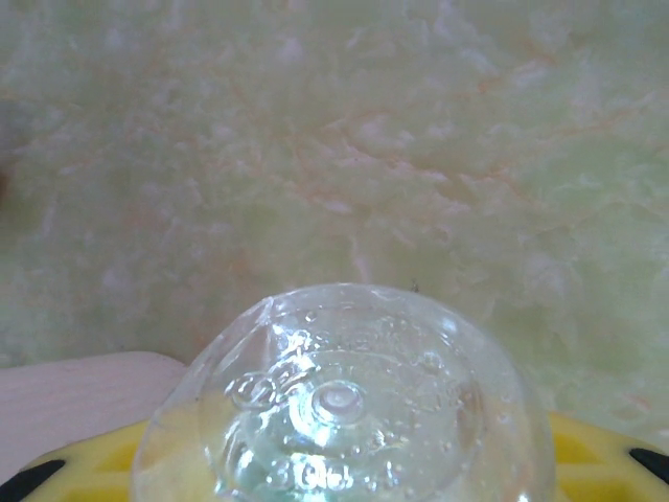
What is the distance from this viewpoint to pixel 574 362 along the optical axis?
0.796 ft

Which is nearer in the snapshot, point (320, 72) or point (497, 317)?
point (497, 317)

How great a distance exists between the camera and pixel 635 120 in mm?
238

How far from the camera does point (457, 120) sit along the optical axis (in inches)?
10.66

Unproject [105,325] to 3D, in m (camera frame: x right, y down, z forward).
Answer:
(-0.207, 0.066, 0.359)

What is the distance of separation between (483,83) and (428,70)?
3.8cm

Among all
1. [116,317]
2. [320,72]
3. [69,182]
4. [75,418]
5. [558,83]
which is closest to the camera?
[75,418]

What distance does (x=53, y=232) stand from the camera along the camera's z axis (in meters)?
0.385

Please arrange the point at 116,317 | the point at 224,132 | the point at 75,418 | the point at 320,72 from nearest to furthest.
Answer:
the point at 75,418, the point at 320,72, the point at 224,132, the point at 116,317

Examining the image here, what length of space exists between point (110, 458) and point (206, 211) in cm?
28.3

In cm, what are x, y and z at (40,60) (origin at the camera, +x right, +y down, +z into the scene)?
(-29.6, -19.1, 40.1)

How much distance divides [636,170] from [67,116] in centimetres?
46.7

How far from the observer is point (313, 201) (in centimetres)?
30.1

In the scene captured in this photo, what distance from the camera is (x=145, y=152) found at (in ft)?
1.160

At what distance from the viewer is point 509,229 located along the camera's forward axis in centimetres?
25.8

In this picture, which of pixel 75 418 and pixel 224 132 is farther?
pixel 224 132

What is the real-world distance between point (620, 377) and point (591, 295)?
0.161 ft

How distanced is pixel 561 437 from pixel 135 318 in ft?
1.149

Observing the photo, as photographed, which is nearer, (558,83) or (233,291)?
(558,83)

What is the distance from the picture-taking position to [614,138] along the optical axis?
241 mm

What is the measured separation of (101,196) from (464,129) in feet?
1.035

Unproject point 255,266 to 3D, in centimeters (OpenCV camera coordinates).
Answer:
(-6.3, 1.1, 31.4)

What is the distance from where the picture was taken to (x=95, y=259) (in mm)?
366
